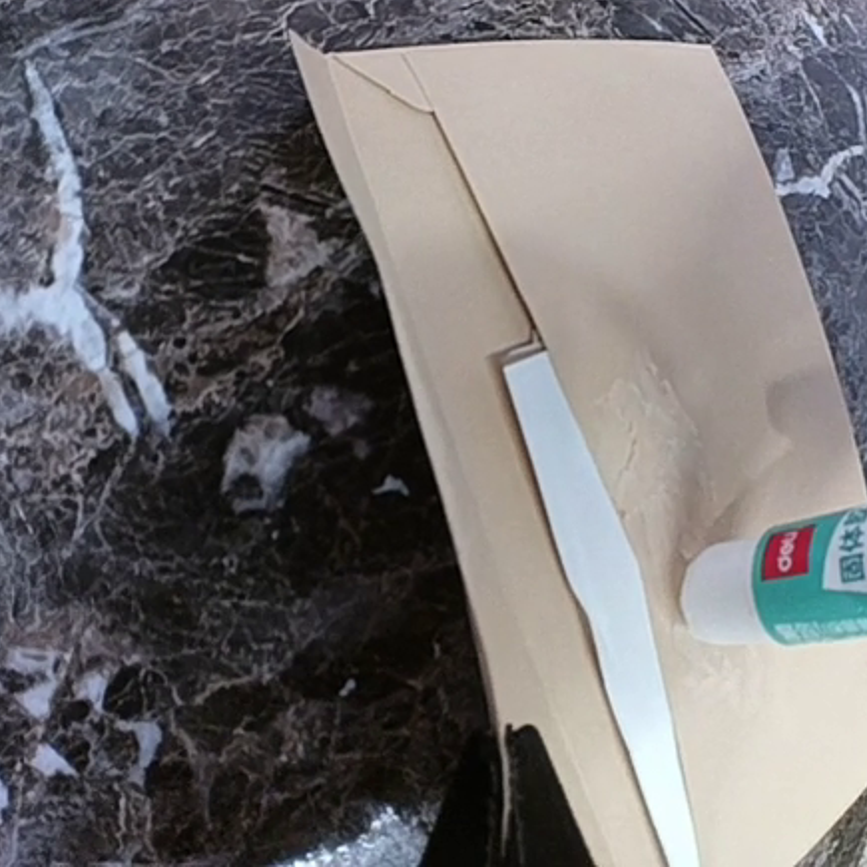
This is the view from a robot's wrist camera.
Q1. If a line-scan sensor read this frame column by column starting from the right edge, which would it capture first, the white strip @ (600,567) or the glue stick @ (822,578)?
A) the glue stick
B) the white strip
A1. A)

Q2. Supposing the image were spun a quarter turn twice, would the glue stick @ (822,578) lie to the right or left of the tan envelope @ (571,198)?
A) right
B) left
A2. B)

